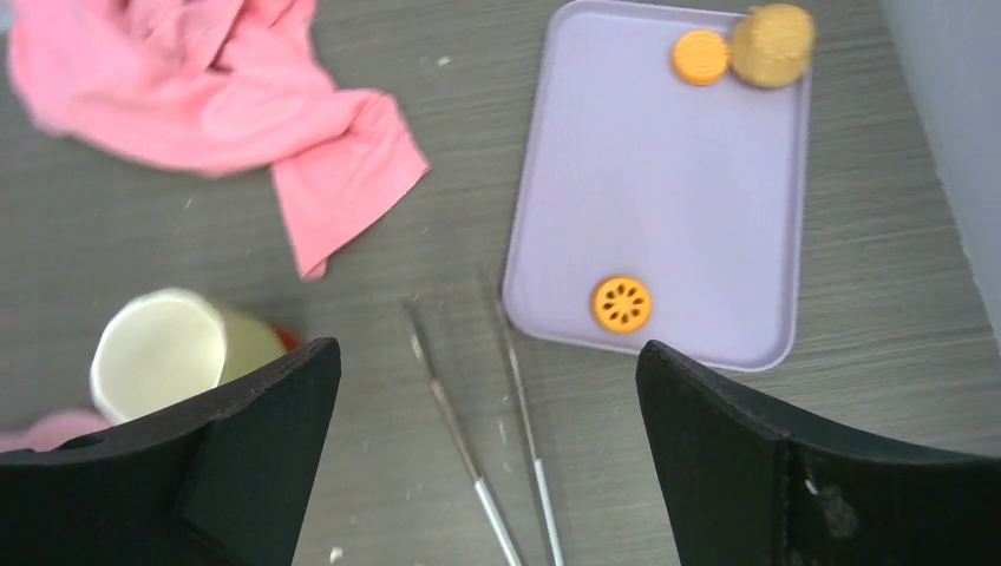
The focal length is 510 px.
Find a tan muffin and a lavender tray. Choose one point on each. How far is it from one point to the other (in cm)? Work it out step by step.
Tan muffin: pixel (777, 32), depth: about 40.5 cm
Lavender tray: pixel (661, 195), depth: about 42.0 cm
Gap in the image plane: about 15.6 cm
Depth gap = 42.0 - 40.5 = 1.5 cm
Total distance = sqrt(gap in the image plane^2 + depth gap^2) = sqrt(15.6^2 + 1.5^2) = 15.7 cm
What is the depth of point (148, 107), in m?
0.425
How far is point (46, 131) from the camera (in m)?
0.476
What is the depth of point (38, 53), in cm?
45.7
